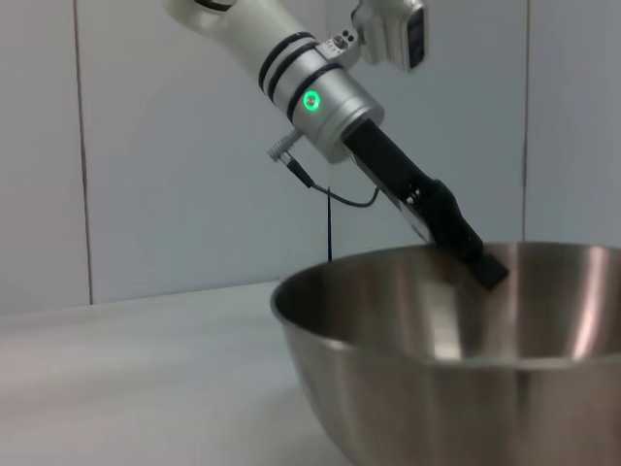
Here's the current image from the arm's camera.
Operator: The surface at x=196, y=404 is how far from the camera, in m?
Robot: 0.439m
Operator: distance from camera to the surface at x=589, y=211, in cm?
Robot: 60.3cm
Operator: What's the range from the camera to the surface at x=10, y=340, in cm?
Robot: 62.3cm
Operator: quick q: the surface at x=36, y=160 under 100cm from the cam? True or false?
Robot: true
